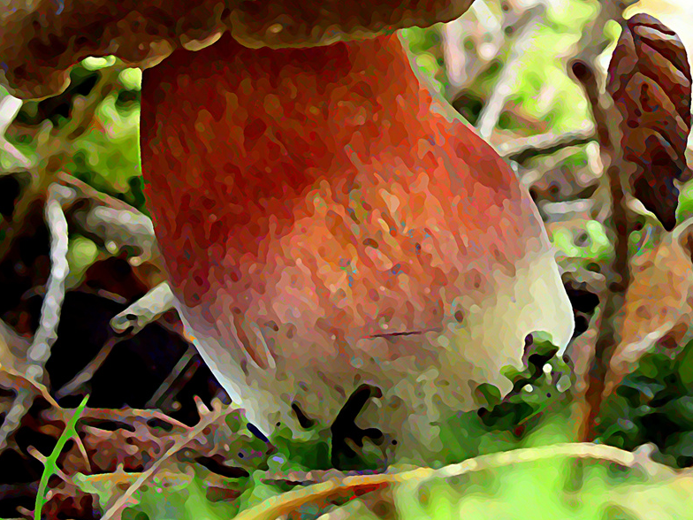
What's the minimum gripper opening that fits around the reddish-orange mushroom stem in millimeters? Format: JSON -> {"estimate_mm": 66}
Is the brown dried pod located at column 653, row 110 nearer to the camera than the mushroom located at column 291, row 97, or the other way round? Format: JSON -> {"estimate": "brown dried pod"}
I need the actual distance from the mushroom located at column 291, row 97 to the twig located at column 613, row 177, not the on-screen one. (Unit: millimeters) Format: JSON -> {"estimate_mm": 69}
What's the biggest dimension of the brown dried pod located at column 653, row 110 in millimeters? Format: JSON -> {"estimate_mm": 31}
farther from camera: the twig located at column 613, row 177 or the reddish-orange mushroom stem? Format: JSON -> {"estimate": "reddish-orange mushroom stem"}
